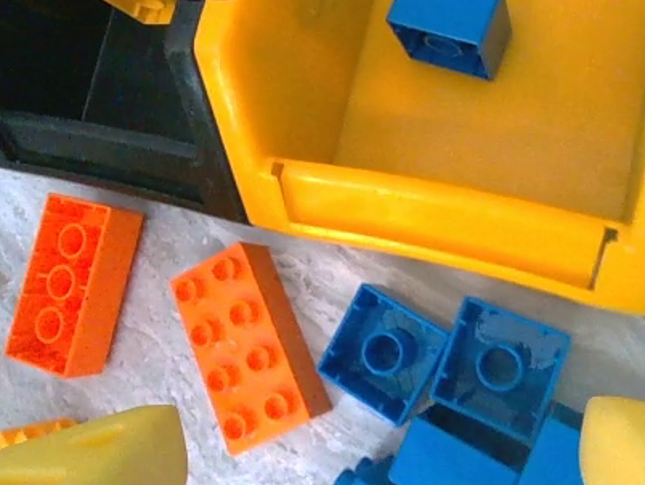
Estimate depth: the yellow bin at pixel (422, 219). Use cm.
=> 17.0
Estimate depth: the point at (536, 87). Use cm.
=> 19.8
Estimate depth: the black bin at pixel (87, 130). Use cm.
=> 21.7
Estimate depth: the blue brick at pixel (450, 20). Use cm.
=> 17.9
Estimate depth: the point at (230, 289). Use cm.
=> 21.8
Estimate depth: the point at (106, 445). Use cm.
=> 8.2
